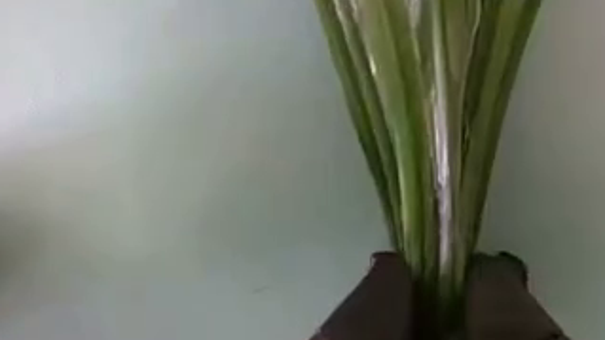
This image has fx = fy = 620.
[INFO] pixel (224, 264) camera range: 4.7 inches.
[INFO] range to pixel (107, 204): 4.9 inches.
[INFO] far object pixel (201, 133) vs pixel (488, 320): Pixel (201, 133).
[INFO] pixel (243, 221) z-depth: 4.6 inches.
[INFO] distance from camera to pixel (209, 272): 4.7 inches.
